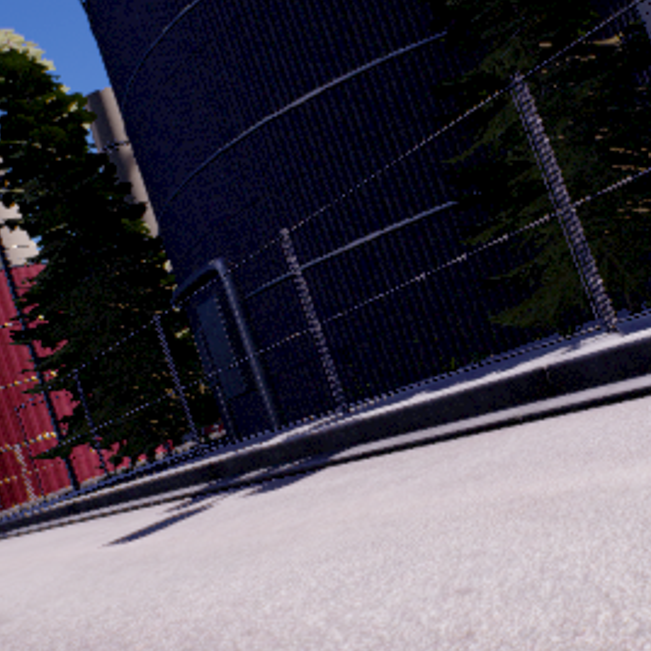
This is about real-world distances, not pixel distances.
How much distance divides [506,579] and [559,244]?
34.2 ft

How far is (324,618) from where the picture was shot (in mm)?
2350

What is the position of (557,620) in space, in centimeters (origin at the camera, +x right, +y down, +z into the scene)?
(51, 63, 165)

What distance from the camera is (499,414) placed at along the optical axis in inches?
203

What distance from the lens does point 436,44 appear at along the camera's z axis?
14.5 metres

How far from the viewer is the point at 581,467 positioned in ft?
9.78

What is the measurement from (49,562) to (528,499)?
225 inches

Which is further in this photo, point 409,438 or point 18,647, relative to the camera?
point 409,438

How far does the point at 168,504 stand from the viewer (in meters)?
9.04

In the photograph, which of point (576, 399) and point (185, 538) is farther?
point (185, 538)

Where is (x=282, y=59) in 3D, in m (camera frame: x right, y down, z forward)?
(-0.77, -5.42, 15.68)

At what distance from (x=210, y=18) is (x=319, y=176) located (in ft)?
14.2

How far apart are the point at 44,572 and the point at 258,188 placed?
36.1 feet

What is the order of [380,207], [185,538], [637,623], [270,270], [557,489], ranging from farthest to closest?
[270,270] > [380,207] > [185,538] > [557,489] > [637,623]

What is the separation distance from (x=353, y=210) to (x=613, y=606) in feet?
45.7

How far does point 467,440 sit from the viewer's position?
16.3ft

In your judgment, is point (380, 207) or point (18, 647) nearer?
point (18, 647)

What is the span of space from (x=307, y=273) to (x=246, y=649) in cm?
1384

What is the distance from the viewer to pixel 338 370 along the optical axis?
627 inches

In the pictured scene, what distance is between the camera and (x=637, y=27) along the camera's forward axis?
1177 centimetres

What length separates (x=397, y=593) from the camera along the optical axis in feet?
7.55

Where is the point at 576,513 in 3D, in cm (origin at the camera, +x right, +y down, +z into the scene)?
(80, 58, 238)

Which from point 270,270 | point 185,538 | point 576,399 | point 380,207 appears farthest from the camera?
point 270,270
